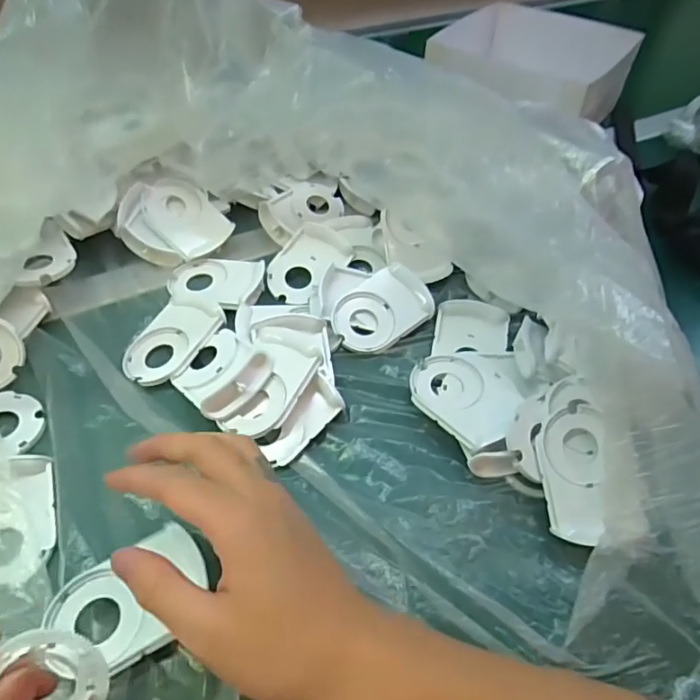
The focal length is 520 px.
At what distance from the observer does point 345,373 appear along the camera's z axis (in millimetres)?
403

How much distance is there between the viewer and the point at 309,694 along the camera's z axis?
20.9 centimetres

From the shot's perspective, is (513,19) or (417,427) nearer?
(417,427)

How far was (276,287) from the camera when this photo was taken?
45.2 centimetres

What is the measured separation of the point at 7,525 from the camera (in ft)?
1.00

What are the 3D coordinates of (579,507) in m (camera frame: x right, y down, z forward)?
(0.139, 0.095, 0.316)

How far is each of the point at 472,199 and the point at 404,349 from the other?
5.25 inches

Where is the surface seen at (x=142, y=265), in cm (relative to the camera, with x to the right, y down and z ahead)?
(-18.8, -7.6, 47.5)

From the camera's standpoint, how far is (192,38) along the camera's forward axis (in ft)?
1.41

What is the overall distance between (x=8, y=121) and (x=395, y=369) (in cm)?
32.7

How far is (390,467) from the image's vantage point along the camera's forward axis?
1.158 feet

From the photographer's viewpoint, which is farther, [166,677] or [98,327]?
[98,327]

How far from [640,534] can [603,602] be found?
0.144ft

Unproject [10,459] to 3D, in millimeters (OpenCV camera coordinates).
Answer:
(-211, 68, 324)

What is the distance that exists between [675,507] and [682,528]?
0.47 inches

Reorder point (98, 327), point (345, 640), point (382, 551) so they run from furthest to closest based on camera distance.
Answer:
point (98, 327) → point (382, 551) → point (345, 640)

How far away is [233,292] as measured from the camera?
17.22 inches

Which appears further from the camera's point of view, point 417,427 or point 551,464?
point 417,427

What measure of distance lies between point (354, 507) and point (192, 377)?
0.498 ft

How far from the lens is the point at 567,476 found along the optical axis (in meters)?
0.33

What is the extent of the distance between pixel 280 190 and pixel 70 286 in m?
0.21

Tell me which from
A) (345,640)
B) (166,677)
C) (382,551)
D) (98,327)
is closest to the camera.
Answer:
(345,640)

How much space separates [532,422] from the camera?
33.7 cm
